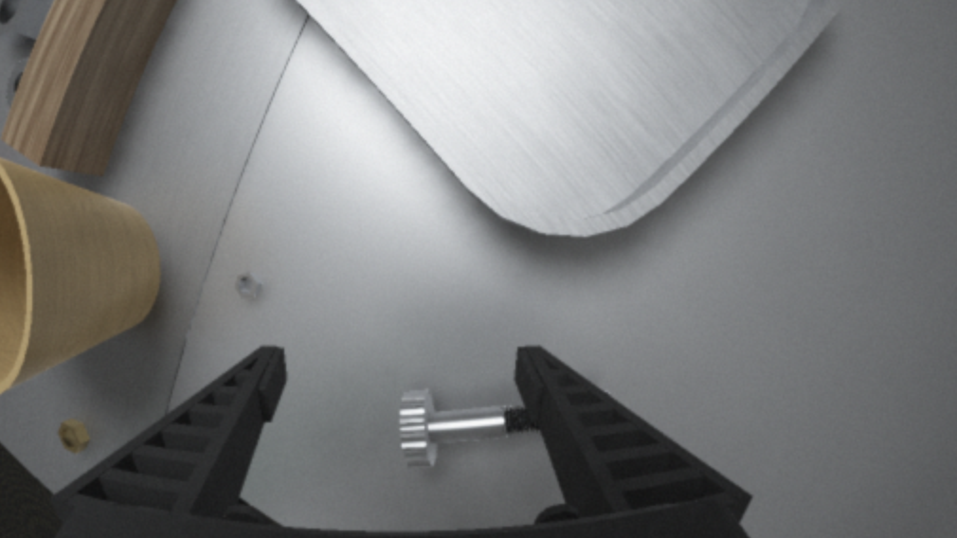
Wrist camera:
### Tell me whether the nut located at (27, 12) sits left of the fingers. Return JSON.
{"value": true}

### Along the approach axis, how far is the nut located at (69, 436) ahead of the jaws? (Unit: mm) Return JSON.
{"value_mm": 77}

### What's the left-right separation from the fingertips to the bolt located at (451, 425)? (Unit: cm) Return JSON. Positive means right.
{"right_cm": 1.8}

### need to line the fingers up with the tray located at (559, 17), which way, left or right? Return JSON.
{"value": "right"}

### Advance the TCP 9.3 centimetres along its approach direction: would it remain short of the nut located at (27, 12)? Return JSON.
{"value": true}

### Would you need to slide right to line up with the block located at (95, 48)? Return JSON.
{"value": false}

